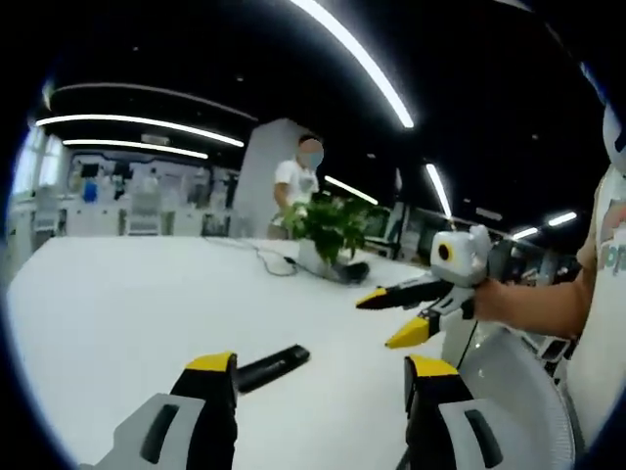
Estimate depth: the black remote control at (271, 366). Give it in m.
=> That's 0.267 metres.
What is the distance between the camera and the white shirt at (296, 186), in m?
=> The camera is 1.713 metres from the white shirt at (296, 186).
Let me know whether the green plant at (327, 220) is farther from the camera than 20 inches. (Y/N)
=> Y
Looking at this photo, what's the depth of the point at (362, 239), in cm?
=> Roughly 82.5 centimetres from the viewpoint.
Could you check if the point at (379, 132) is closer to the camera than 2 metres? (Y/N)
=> N
